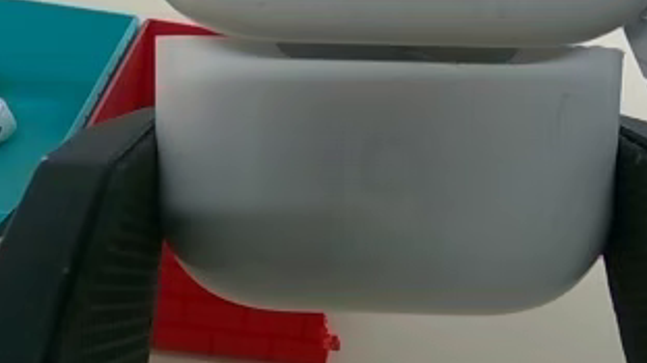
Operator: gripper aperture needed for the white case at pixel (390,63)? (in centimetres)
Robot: 2.7 centimeters.
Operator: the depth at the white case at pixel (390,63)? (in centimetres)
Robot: 8.2 centimeters.
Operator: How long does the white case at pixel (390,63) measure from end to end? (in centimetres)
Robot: 4.9 centimeters.
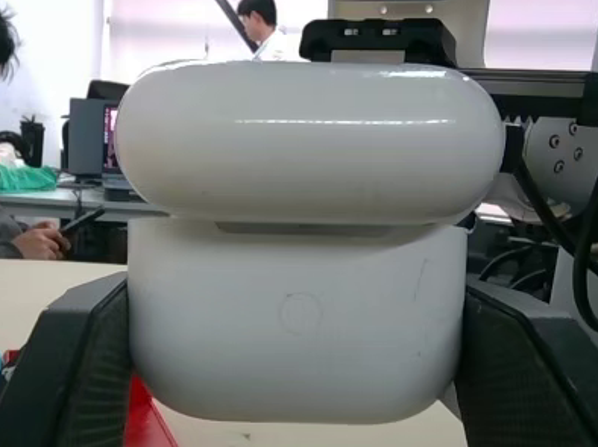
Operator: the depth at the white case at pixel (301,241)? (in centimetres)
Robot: 8.4 centimeters.
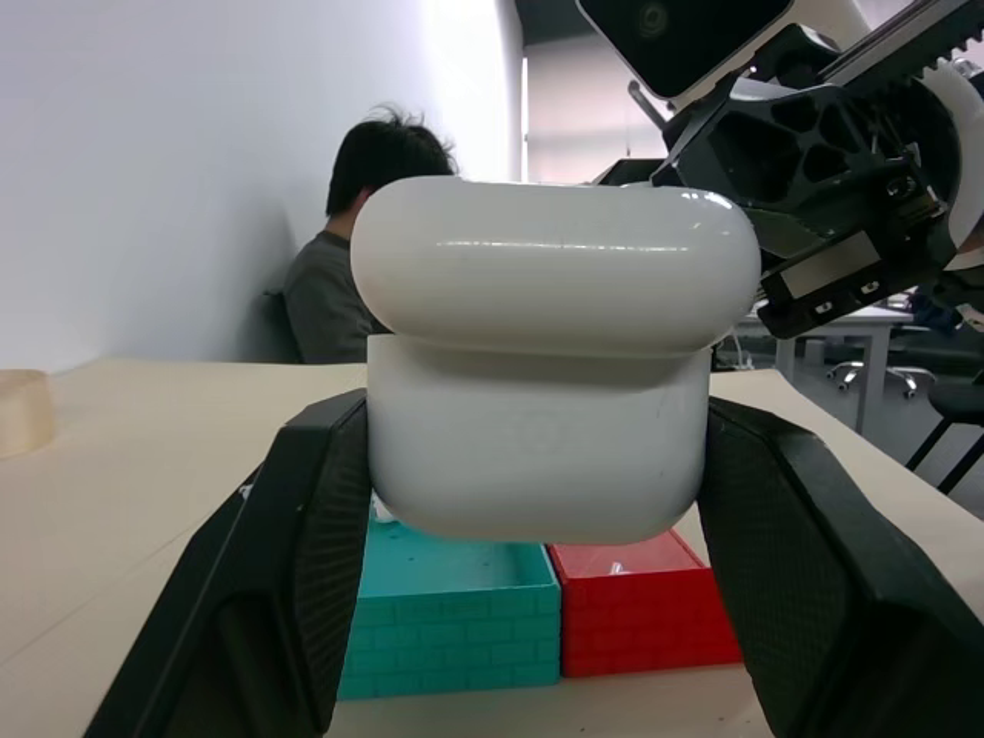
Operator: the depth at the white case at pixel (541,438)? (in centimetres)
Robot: 8.4 centimeters.
